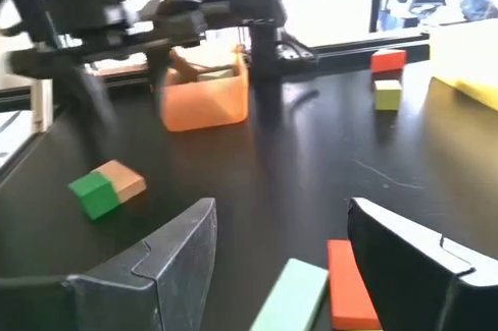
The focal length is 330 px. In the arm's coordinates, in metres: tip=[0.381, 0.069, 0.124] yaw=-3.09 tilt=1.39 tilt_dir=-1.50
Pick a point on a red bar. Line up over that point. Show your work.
Red bar: pixel (351, 286)
Going straight down, the gripper lands: below the image
Error right in the image: about 0.039 m
Error up in the image: about 0.055 m
Image right, in the arm's axes = (cos(yaw), sin(yaw)) = (cos(-3.09), sin(-3.09)) = (-0.999, -0.052)
Image up, in the arm's axes = (-sin(yaw), cos(yaw)) = (0.052, -0.999)
Move = error right * image right + error up * image up = 0.039 * (-0.999, -0.052) + 0.055 * (0.052, -0.999) = (-0.036, -0.057) m
Target = tip + move = (0.381, 0.069) + (-0.036, -0.057) = (0.345, 0.012) m
Length of the move = sqrt((-0.036)^2 + (-0.057)^2) = 0.067 m
Already lined up (within 0.02 m)? 0.067 >= 0.02, so no
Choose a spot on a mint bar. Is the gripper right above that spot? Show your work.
Mint bar: pixel (285, 295)
Going straight down, the gripper lands: below the image
Error right in the image: about -0.004 m
Error up in the image: about 0.052 m
Image right, in the arm's axes = (cos(yaw), sin(yaw)) = (cos(-3.09), sin(-3.09)) = (-0.999, -0.052)
Image up, in the arm's axes = (-sin(yaw), cos(yaw)) = (0.052, -0.999)
Move = error right * image right + error up * image up = -0.004 * (-0.999, -0.052) + 0.052 * (0.052, -0.999) = (0.007, -0.052) m
Target = tip + move = (0.381, 0.069) + (0.007, -0.052) = (0.388, 0.017) m
Length of the move = sqrt(0.007^2 + (-0.052)^2) = 0.052 m
Lined up (within 0.02 m)? 0.052 >= 0.02, so no
